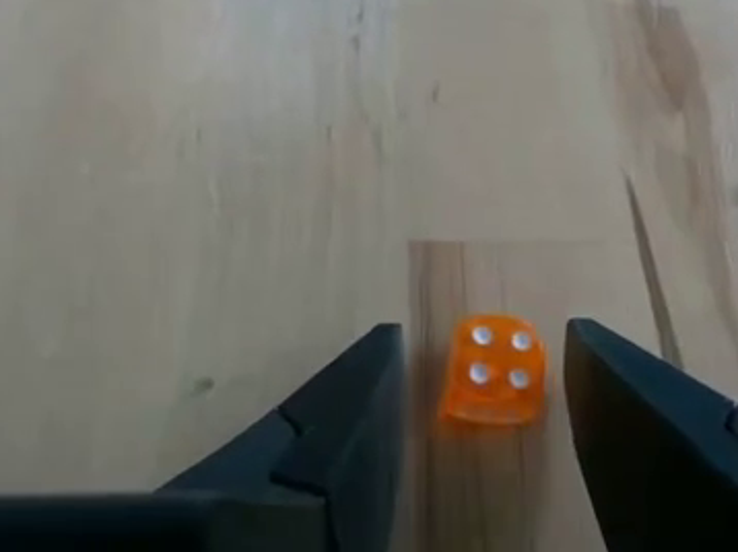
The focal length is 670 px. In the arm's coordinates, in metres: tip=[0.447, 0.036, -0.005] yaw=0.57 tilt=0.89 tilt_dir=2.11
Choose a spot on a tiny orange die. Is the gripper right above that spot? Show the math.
Tiny orange die: at (495, 373)
Going straight down, the gripper lands at: (497, 359)
Offset right in the picture ≈ -0.001 m
Offset up in the picture ≈ -0.003 m
Picture right, in the arm's axes = (cos(yaw), sin(yaw)) = (cos(0.57), sin(0.57)) = (0.842, 0.540)
Picture up, in the arm's axes = (-sin(yaw), cos(yaw)) = (-0.540, 0.842)
Move = offset right × picture right + offset up × picture up = -0.001 × (0.842, 0.540) + (-0.003) × (-0.540, 0.842) = (0.001, -0.003) m
Goal = tip + move = (0.447, 0.036) + (0.001, -0.003) = (0.448, 0.033) m
Distance to move = √(0.001² + (-0.003)²) = 0.003 m
Lined up (within 0.02 m)? 0.003 < 0.02, so yes
